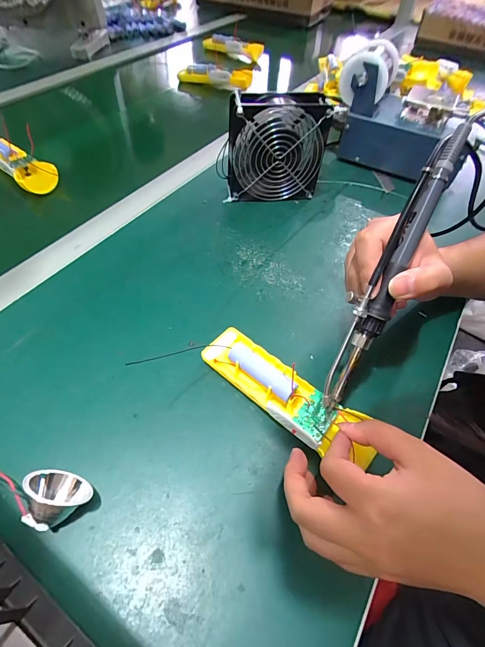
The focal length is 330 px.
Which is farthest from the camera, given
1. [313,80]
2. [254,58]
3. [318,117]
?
[254,58]

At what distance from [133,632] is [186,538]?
0.181 ft

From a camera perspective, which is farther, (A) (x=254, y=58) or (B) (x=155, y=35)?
(B) (x=155, y=35)

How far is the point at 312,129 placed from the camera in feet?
1.294

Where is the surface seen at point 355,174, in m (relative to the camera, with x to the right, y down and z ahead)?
(0.175, -0.231, 0.513)

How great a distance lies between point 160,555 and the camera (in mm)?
226

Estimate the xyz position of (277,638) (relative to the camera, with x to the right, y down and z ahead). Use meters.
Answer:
(0.022, 0.195, 0.204)

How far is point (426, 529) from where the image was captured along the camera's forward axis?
0.566 ft

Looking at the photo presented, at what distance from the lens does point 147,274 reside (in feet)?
1.212

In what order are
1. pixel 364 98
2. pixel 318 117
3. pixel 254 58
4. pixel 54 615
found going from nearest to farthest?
pixel 54 615 < pixel 318 117 < pixel 364 98 < pixel 254 58

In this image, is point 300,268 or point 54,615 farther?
point 300,268

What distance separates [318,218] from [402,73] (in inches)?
11.21

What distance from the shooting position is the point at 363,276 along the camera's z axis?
229 mm

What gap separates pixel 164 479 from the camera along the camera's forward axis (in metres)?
0.256

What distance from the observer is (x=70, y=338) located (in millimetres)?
321

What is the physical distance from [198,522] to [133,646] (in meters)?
0.072

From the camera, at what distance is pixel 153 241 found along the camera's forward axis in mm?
400

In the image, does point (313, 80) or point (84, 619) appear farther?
point (313, 80)

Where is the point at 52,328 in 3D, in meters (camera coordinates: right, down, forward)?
(-0.187, 0.004, 0.324)

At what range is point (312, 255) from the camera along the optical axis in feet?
1.337

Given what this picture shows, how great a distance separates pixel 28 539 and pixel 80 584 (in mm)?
47

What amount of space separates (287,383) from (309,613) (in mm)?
149

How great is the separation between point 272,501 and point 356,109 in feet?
1.678
